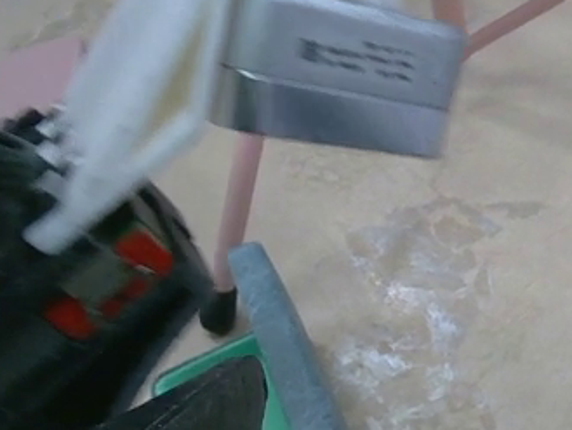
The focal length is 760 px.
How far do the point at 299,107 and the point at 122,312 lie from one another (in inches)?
1.72

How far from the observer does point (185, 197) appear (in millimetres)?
518

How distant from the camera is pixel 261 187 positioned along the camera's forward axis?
0.505 metres

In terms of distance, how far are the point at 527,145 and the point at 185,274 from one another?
368mm

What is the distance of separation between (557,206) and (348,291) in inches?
5.14

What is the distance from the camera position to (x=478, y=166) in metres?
0.459

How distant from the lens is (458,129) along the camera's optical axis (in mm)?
486

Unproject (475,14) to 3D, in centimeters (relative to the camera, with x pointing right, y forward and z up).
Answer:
(14.0, 55.8, 14.9)

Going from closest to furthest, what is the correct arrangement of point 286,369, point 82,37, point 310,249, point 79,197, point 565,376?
point 79,197, point 286,369, point 565,376, point 310,249, point 82,37

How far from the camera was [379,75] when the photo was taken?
129 millimetres

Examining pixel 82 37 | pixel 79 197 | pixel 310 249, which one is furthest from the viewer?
pixel 82 37

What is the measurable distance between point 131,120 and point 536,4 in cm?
35.0

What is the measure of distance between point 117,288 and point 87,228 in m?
0.011

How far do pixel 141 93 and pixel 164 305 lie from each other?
3.7 centimetres

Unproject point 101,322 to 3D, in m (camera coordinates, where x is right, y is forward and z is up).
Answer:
(-0.028, 0.130, -0.018)

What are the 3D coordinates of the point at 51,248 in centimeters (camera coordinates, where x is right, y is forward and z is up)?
(-3.3, 12.1, -0.5)

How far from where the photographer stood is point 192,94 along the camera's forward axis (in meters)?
0.122

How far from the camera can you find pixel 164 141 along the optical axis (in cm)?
12.3

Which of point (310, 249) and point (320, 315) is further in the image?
point (310, 249)

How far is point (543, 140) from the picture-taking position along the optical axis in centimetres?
45.7

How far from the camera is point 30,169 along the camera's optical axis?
12.7 centimetres

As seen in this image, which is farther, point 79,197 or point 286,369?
point 286,369

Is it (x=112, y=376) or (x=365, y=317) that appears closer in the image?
(x=112, y=376)
